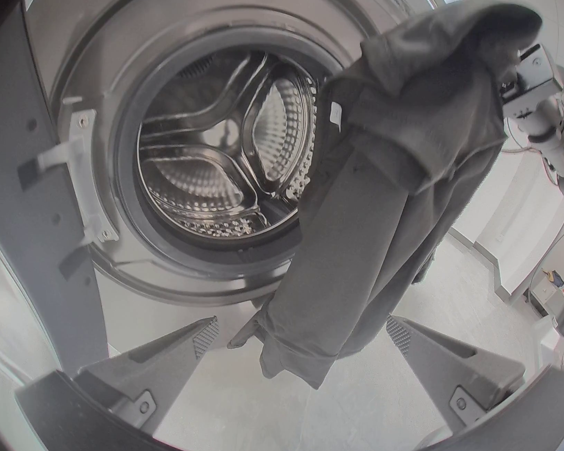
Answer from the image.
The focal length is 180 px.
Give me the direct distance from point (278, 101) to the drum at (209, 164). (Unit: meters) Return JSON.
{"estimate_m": 0.251}
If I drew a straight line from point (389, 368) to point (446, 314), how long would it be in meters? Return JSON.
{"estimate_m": 0.532}
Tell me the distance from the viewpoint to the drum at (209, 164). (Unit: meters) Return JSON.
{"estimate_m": 0.435}
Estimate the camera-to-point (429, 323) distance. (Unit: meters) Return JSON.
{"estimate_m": 0.580}
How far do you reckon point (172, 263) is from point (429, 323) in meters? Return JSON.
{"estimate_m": 0.962}
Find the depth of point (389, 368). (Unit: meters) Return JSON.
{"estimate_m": 0.420}
